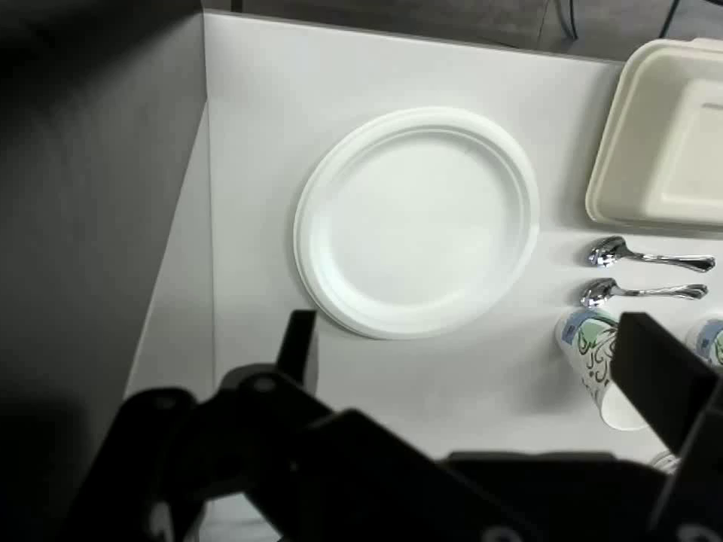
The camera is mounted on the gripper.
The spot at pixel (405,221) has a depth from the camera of 492 mm.
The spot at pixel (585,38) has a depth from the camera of 1227 mm.
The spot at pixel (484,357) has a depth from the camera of 589 mm.
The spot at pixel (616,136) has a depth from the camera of 457 mm.
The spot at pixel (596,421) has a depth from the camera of 674 mm.
